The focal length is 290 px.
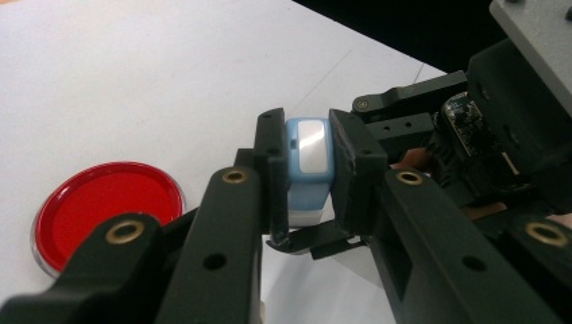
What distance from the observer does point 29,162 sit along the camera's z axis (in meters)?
0.191

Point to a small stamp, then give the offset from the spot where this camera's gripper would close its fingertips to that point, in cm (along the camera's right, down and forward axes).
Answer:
[308,165], offset (0.3, 0.6, -0.9)

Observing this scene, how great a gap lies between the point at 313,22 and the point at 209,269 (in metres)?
0.430

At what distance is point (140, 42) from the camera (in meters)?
0.297

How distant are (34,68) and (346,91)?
290 millimetres

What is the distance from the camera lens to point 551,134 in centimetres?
9.1

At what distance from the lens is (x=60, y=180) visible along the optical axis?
189 millimetres

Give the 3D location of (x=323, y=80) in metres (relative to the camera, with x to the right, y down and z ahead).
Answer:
(0.042, -0.092, 0.330)

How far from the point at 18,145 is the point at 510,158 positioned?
280 mm

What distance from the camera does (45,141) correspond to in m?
0.203

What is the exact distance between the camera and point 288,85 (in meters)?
0.309

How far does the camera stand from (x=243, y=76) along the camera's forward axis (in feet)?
0.989

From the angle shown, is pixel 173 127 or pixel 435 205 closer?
pixel 435 205

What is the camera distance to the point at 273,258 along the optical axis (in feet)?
0.595

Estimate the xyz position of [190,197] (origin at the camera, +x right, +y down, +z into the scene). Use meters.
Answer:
(-0.066, 0.025, 0.203)

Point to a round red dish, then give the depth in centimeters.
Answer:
(108, 208), 17.2 centimeters

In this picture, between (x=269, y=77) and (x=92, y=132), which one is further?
(x=269, y=77)

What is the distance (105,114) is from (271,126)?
0.628 ft

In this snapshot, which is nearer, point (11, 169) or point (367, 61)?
point (11, 169)
